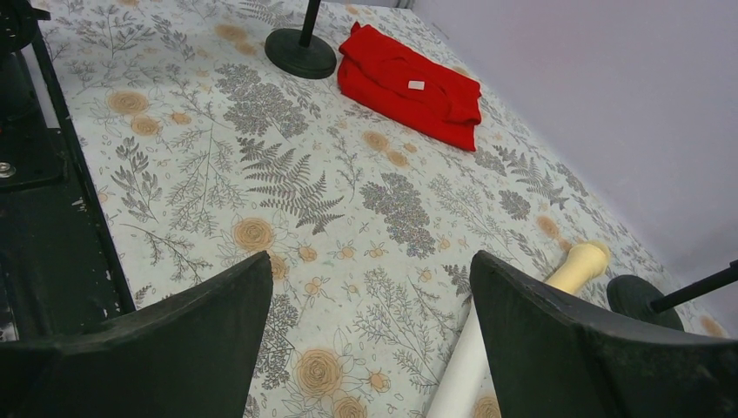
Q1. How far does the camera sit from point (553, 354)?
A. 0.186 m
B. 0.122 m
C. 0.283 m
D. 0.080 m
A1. D

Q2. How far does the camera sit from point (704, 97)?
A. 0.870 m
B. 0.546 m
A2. B

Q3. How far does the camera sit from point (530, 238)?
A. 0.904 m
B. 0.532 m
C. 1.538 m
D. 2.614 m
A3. B

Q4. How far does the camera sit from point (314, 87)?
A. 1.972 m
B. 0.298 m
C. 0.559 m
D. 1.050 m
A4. C

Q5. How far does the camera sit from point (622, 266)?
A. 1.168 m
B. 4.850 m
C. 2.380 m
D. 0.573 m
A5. D

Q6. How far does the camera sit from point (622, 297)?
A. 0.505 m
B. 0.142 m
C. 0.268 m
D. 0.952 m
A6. A

